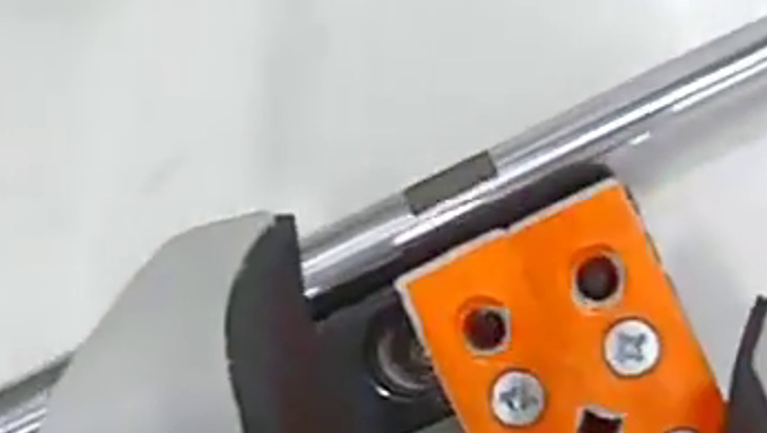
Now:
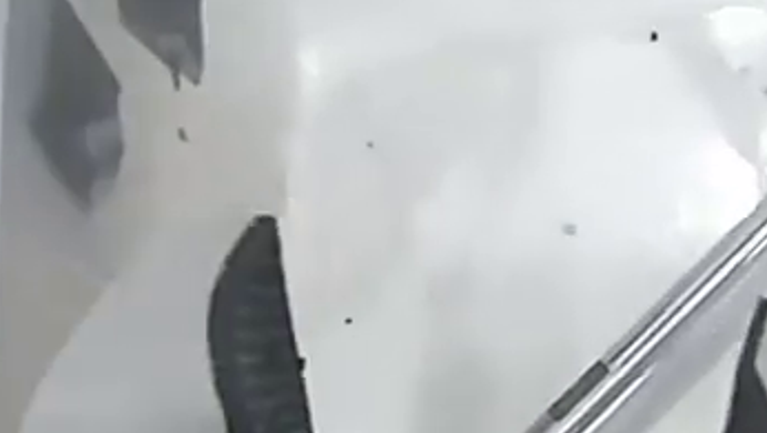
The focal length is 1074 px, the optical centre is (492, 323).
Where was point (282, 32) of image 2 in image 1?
out of view
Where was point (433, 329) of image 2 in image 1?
out of view
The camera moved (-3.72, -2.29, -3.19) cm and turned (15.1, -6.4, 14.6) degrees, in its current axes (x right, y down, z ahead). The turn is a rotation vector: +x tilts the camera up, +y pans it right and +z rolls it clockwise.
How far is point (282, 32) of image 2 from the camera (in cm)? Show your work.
In image 1: out of view, so can't triangulate
Depth ~ 26.1 cm
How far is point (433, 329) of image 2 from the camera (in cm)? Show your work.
In image 1: out of view, so can't triangulate
Depth ~ 23.9 cm
